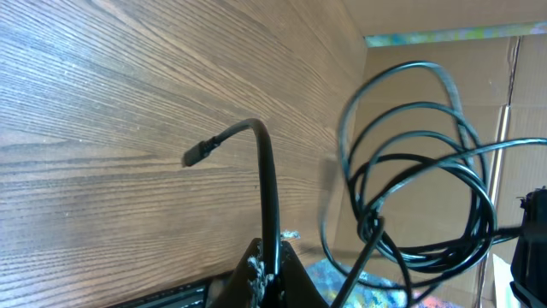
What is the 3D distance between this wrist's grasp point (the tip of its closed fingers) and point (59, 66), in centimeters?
31.7

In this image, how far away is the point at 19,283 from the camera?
11.11 inches

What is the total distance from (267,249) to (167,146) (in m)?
0.354

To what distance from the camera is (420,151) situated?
0.915 metres

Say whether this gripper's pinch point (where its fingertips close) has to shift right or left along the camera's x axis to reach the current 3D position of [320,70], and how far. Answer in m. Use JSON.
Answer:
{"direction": "right", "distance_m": 0.130}

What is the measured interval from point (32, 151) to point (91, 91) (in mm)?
84

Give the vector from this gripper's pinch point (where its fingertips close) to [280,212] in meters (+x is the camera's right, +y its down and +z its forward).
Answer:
(0.017, 0.109, 0.590)

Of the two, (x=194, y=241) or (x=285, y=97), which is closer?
(x=194, y=241)

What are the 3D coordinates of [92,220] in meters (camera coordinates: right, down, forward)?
(-0.218, 0.079, 0.331)

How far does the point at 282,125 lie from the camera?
2.110 ft

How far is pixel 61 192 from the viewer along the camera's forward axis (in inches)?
11.86

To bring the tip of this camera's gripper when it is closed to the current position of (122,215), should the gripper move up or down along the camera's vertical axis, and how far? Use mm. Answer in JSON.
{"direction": "down", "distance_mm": 46}

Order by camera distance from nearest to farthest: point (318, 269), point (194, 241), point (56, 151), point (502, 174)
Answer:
point (56, 151) → point (194, 241) → point (502, 174) → point (318, 269)

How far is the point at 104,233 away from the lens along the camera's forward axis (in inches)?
13.55

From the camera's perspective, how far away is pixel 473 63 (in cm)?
87.1

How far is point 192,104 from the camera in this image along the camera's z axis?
1.407ft

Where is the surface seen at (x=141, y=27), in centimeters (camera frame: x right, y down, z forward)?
(-16.8, -16.0, 34.9)

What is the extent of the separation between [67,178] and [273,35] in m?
0.445

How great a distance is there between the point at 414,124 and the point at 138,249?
0.899 m

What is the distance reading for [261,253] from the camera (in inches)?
3.24

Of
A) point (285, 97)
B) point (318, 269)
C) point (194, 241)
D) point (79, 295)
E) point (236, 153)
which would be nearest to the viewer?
point (79, 295)

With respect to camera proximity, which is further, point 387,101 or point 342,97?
point 387,101

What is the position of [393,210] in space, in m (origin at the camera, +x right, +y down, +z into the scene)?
(0.403, 0.191, 0.937)

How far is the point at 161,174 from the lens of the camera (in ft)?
1.309

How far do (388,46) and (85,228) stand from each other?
1076 millimetres

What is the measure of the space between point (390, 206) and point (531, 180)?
0.379 metres

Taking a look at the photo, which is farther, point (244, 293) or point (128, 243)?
point (128, 243)
